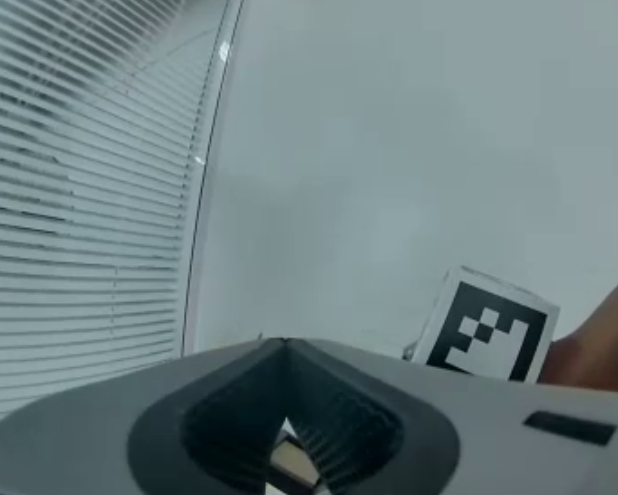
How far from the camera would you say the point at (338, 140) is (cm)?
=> The camera sees the point at (338, 140) at a depth of 60.4 cm.
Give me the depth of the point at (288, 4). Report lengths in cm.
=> Relative to the camera, the point at (288, 4) sits at a depth of 65.4 cm.
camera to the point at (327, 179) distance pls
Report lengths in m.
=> The point at (327, 179) is at a depth of 0.612 m.
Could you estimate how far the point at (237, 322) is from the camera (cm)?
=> The point at (237, 322) sits 67.2 cm from the camera.
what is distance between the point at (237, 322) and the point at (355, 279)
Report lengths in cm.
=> Measured in 3D, the distance from the point at (237, 322) to the point at (355, 279) is 31.3 cm.
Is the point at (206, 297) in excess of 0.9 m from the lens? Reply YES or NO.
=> NO
